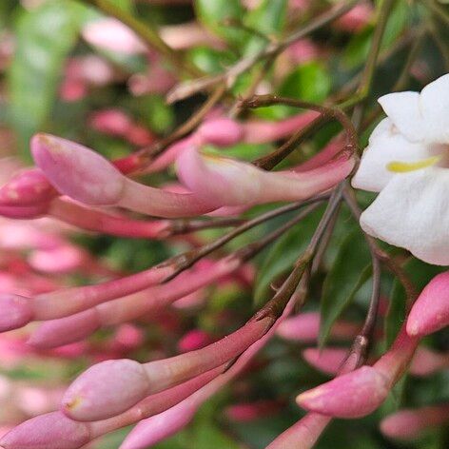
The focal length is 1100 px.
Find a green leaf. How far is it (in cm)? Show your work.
Position in the image: (343, 280)
Edges: (319, 342), (361, 233)
Apparent size = sqrt((361 - 319)^2 + (342 - 233)^2) = 117 px
Physical size: about 1.4 cm
Depth = focal length * physical size / apparent size = 1100 * 1.4 / 117 = 13.2 cm
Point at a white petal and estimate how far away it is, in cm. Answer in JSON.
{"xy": [386, 154], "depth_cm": 10.2}
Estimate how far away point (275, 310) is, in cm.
11.1
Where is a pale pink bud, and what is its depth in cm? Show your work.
Position in the image: (150, 377)
Edges: (63, 405), (272, 323)
Apparent size = sqrt((272 - 63)^2 + (405 - 323)^2) = 225 px
Physical size: about 2.1 cm
Depth = focal length * physical size / apparent size = 1100 * 2.1 / 225 = 10.3 cm
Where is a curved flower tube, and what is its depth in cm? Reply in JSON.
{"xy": [46, 304], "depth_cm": 11.9}
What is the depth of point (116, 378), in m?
0.10
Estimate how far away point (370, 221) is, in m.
0.10
